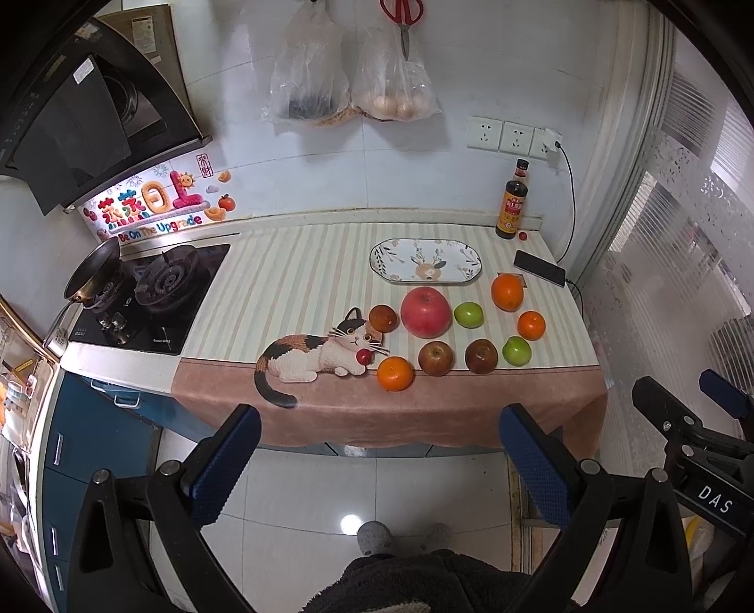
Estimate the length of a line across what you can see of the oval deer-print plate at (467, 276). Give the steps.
Real size ~ 28.2 cm
Opposite edges: (369, 260), (481, 262)
Size in pixels = sqrt((481 - 369)**2 + (262 - 260)**2) = 112 px
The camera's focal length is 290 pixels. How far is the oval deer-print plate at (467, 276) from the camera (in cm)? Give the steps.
Depth = focal length * real size / size in pixels = 290 * 28.2 / 112 = 73.0 cm
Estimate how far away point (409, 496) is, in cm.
103.7
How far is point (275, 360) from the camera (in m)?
0.570
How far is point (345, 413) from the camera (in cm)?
51.1
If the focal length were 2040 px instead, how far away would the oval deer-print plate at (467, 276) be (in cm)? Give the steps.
Depth = focal length * real size / size in pixels = 2040 * 28.2 / 112 = 513.6 cm
